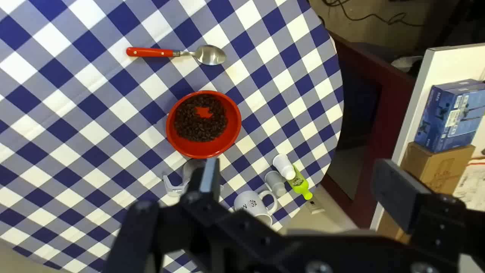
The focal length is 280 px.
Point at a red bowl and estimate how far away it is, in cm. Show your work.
Location: (223, 141)
Edges: (166, 124), (241, 124)
Apparent size = 241 - 166 = 75 px
Real size ≈ 16.3 cm
Distance = focal length × real size / apparent size = 280 × 16.3 / 75 = 60.9 cm
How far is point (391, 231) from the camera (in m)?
0.929
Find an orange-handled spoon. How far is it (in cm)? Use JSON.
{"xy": [177, 53], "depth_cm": 55.4}
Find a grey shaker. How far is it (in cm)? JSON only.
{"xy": [276, 182], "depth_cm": 74.6}
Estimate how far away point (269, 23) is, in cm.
58.2
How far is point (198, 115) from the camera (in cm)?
62.7
